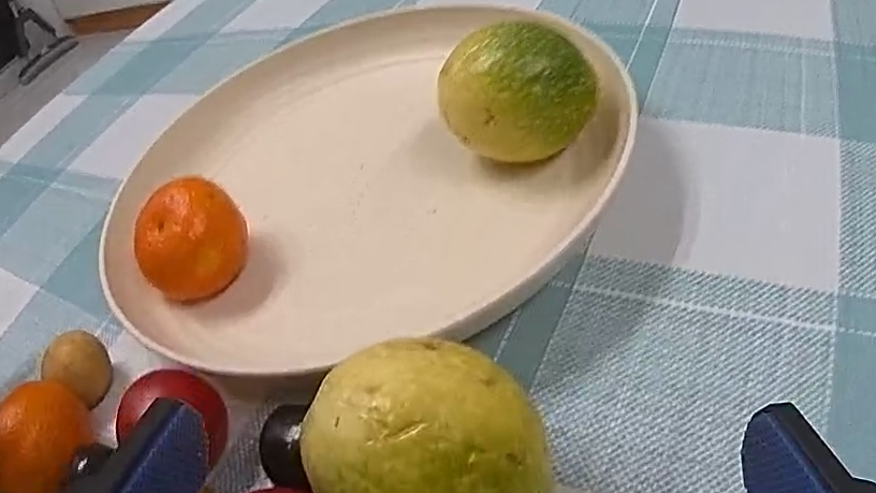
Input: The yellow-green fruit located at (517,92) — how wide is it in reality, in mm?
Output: 49
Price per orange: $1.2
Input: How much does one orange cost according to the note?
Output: $1.2 per orange
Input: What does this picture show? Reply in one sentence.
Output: It shows a gripper's view of assorted fruit on and around a pale plate on a checked tablecloth.
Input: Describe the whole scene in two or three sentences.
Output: A cream oval-looking plate sits on a teal and white checked cloth, with an orange fruit and a yellow-green fruit on it. In front of the plate are more round items, including a large yellowish fruit, an orange one, a red one, a small tan one and some dark ones. Two dark blue gripper fingertips show at the bottom of the view.
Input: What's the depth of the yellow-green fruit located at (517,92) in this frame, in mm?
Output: 195
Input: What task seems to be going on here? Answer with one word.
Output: Sorting
